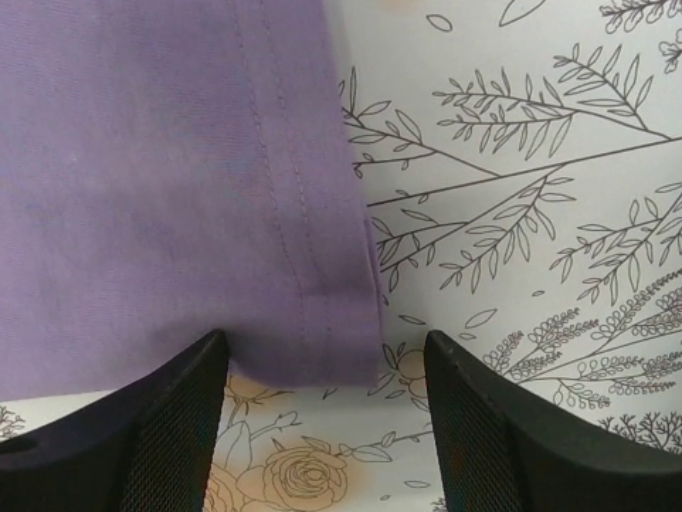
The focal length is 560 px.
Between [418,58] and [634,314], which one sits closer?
[418,58]

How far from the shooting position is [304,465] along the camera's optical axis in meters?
0.168

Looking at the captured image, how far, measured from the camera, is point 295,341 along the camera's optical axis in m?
0.152

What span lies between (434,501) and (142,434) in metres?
0.119

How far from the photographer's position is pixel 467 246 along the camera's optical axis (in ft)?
0.468

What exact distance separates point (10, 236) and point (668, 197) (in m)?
0.166

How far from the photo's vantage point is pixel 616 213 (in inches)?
5.49

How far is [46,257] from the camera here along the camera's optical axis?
144mm

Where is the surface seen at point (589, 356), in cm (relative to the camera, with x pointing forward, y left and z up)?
(15.4, -6.9, -2.8)

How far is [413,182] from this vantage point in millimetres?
137

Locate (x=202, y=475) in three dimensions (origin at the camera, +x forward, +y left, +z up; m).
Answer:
(0.120, 0.030, -0.048)

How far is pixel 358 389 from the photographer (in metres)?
0.158

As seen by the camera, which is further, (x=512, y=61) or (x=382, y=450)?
(x=382, y=450)

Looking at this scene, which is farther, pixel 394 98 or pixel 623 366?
pixel 623 366

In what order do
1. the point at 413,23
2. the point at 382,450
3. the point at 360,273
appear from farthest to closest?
1. the point at 382,450
2. the point at 360,273
3. the point at 413,23

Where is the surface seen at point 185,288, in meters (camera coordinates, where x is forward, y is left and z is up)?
(0.147, 0.041, -0.009)

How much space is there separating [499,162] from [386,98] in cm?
3.1

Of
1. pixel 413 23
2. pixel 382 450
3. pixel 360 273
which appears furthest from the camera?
pixel 382 450

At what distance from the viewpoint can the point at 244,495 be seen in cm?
17.2

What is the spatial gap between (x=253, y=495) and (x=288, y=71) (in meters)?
0.127

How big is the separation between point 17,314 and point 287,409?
0.079m

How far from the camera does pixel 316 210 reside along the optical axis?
5.47 inches

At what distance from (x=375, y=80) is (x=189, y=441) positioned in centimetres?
8.8
